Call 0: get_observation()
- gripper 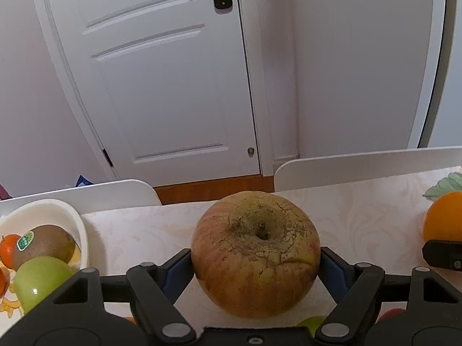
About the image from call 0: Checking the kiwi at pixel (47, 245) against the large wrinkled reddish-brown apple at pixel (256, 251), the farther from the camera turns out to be the kiwi.
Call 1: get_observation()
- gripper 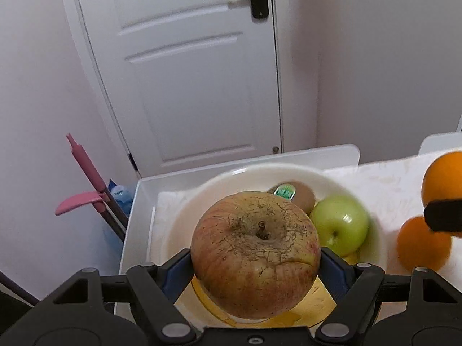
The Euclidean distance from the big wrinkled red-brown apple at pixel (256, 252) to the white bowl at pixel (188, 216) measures 16.5 cm.
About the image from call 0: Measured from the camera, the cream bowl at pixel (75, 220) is 19.1 cm away.
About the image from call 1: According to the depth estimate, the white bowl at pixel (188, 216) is 26.6 cm from the camera.
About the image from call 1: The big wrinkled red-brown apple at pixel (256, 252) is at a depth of 11.7 cm.
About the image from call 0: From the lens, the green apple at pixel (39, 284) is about 12.8 cm away.
